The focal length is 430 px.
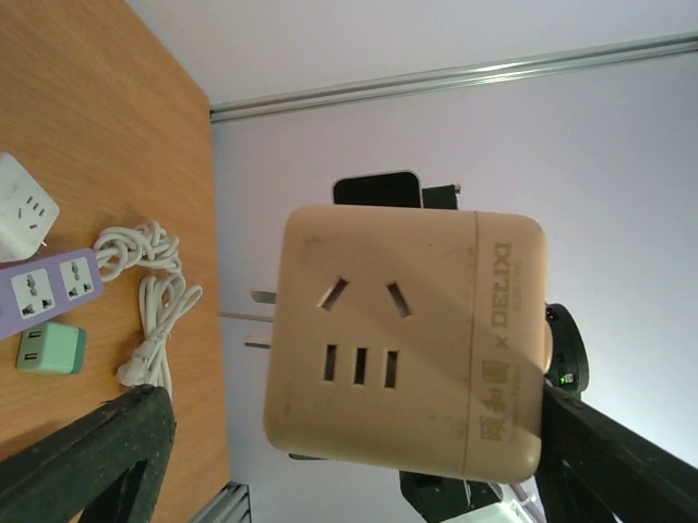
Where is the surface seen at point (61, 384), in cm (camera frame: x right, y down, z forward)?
(-26.0, 11.5, 38.6)

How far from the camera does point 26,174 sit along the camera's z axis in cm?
30.9

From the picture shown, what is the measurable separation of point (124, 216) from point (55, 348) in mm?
206

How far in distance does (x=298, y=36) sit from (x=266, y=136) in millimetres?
227

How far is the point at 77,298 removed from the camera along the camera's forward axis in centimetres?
38.0

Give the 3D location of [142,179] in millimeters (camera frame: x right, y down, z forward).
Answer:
(-267, -104, 558)

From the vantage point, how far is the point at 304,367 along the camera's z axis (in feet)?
0.286

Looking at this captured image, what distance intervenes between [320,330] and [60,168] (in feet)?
1.450

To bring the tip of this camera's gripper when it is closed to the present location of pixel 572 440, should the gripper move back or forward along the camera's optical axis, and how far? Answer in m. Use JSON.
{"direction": "back", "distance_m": 0.021}

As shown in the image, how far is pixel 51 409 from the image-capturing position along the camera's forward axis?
14.71 inches

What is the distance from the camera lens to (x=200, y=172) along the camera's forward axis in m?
0.744

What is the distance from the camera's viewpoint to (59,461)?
0.198ft

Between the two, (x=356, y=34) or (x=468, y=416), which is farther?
(x=356, y=34)

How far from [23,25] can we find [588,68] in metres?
0.863

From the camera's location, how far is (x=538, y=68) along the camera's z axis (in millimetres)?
794

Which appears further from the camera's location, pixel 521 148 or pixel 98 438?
pixel 521 148

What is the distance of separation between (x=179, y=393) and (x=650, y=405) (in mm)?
745

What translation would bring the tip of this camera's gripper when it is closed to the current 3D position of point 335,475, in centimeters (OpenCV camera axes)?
(-1.9, 35.8, 66.9)

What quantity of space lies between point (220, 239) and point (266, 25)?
0.387m

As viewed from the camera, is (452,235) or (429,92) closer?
(452,235)

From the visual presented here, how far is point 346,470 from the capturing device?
76.2 centimetres

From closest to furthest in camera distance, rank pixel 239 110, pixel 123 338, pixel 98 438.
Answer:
pixel 98 438, pixel 123 338, pixel 239 110

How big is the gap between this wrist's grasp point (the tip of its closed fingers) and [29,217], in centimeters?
31.7

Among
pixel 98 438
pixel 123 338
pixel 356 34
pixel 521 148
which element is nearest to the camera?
pixel 98 438

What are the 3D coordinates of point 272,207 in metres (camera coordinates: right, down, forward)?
(-0.143, -0.099, 0.832)

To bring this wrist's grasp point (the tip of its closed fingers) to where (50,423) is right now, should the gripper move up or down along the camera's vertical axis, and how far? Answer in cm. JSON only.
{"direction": "down", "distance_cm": 11.1}

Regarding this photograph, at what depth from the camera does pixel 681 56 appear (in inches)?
30.24
